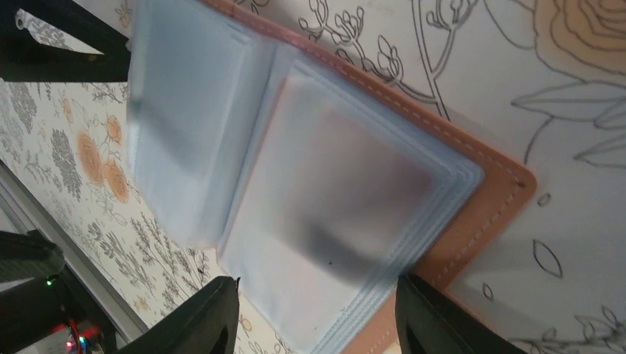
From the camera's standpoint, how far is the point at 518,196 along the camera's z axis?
75mm

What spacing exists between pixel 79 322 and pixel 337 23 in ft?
1.317

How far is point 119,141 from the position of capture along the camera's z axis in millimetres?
196

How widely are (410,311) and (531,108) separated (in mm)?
59

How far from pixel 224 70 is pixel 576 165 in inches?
3.80

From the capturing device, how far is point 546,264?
76 millimetres

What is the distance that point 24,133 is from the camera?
321 mm

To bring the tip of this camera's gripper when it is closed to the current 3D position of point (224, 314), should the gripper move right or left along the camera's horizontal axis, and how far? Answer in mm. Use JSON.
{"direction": "left", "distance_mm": 26}

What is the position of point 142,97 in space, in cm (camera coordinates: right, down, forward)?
(-7.2, -3.4, 13.2)

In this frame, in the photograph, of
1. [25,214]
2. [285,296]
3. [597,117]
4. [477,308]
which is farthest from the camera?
[25,214]

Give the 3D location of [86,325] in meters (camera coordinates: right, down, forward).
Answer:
(-0.234, 0.150, 0.322)

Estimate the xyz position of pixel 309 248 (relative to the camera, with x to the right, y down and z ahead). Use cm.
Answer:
(-0.2, 2.3, 10.5)

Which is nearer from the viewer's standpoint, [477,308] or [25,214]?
[477,308]

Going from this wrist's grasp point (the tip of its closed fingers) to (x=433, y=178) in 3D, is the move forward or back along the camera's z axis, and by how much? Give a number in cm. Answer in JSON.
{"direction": "back", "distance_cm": 1.7}

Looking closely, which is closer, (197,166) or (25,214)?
(197,166)

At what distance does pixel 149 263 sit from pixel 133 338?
0.101m

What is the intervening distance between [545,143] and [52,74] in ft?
0.650

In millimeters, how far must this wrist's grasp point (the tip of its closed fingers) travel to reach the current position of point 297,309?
26

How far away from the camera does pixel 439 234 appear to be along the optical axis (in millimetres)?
84

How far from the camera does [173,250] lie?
0.192 m

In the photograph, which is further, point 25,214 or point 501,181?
point 25,214

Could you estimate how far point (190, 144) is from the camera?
12.0 cm

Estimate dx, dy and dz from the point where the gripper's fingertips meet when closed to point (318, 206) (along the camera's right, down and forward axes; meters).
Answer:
(-0.001, -0.026, 0.004)

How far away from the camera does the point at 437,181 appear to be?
7.8 cm

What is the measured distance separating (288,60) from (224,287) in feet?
0.220

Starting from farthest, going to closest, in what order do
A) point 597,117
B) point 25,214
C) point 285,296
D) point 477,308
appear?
point 25,214 → point 285,296 → point 477,308 → point 597,117

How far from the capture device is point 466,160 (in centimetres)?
7.8
